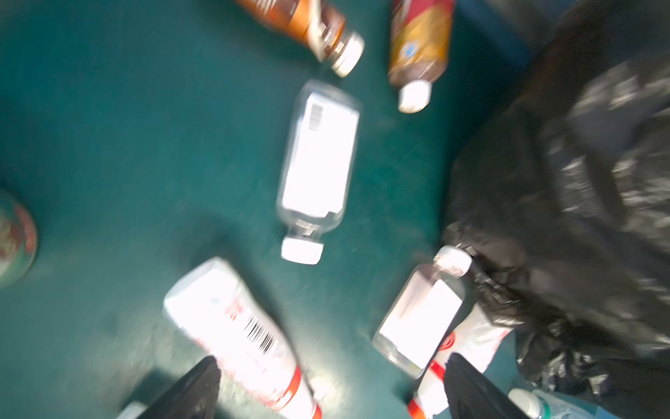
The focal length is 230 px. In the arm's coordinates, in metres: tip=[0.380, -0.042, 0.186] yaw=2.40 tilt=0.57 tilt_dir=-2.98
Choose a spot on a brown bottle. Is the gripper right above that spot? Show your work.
Brown bottle: at (310, 21)
Going straight down, the gripper lands at: (269, 271)
Gap right in the image: about 0.033 m
Gap up in the image: about 0.224 m
Image right, in the arm's axes = (cos(yaw), sin(yaw)) = (cos(2.40), sin(2.40)) = (-0.737, 0.675)
Image up, in the arm's axes = (-sin(yaw), cos(yaw)) = (-0.675, -0.737)
Move = gap right * image right + gap up * image up = 0.033 * (-0.737, 0.675) + 0.224 * (-0.675, -0.737) = (-0.176, -0.143) m
New position = tip + move = (0.380, -0.042) + (-0.176, -0.143) = (0.204, -0.185) m
Length of the move = sqrt((-0.176)^2 + (-0.143)^2) = 0.227 m
Lined up (within 0.02 m)? 0.227 >= 0.02, so no
